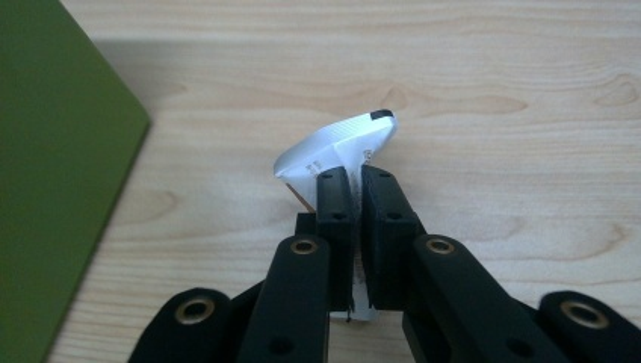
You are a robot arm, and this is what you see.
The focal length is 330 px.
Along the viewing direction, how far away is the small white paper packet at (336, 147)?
About 9.7 centimeters
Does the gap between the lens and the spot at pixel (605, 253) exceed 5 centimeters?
Yes
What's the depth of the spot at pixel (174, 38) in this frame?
About 18.9 centimeters
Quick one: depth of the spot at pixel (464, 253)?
About 6.9 centimeters
